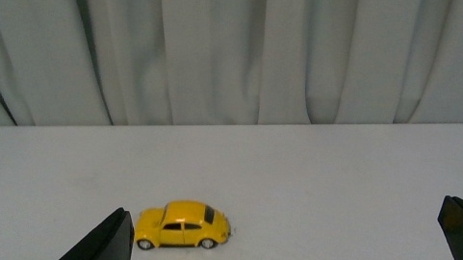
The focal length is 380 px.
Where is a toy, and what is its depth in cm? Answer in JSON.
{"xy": [186, 221], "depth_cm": 37.4}
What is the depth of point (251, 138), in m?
0.63
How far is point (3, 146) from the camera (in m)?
0.62
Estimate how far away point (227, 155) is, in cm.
58.8
